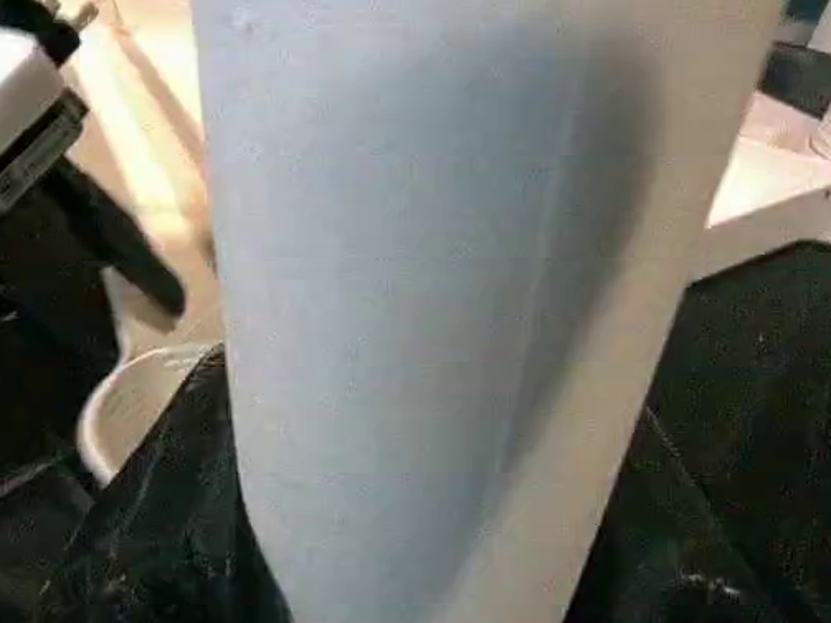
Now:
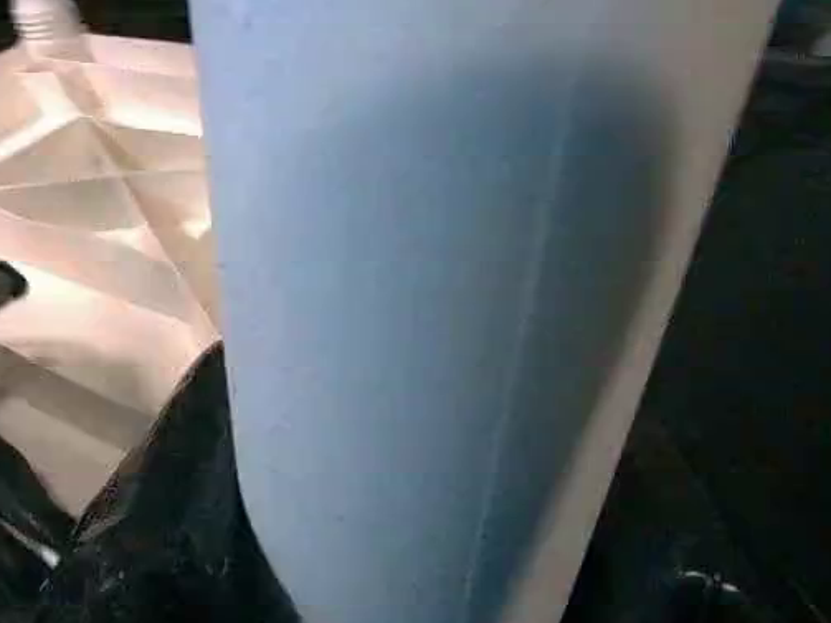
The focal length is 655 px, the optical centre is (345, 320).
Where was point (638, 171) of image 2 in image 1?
on the gripper
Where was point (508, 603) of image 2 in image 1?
on the gripper
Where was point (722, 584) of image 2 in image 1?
on the gripper
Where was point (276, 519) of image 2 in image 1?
on the gripper
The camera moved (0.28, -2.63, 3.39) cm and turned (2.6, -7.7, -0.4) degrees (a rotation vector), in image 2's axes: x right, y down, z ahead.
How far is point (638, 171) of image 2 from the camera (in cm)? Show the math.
Same point in image 1: it moves with the camera, so can't triangulate
Estimated depth ≈ 4.5 cm
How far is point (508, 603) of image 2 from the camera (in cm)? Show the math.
Same point in image 1: it moves with the camera, so can't triangulate
Estimated depth ≈ 6.7 cm
